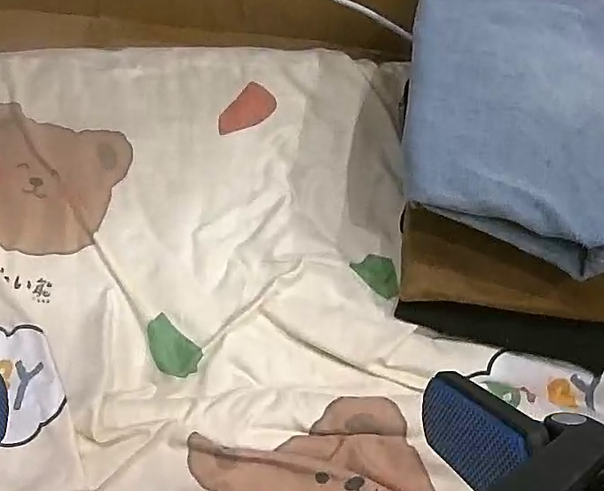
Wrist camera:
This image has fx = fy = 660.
**Guess how far the bear-print sheet at pixel (198, 185) is from the lens.**
69cm, roughly.

**For this image, determine the depth of the surface at (113, 445).**
Close to 53cm.

**Quick one: depth of the surface at (458, 404)?**
I'd estimate 12cm.

**Range to the surface at (383, 123)?**
71cm.

**From the camera, how far is the surface at (529, 102)?**
Maybe 56cm.

**Distance of the surface at (577, 204) from the lens?**
Somewhere near 51cm.

**what's the real distance the surface at (383, 123) to the bear-print sheet at pixel (198, 185)**
I'd say 21cm.

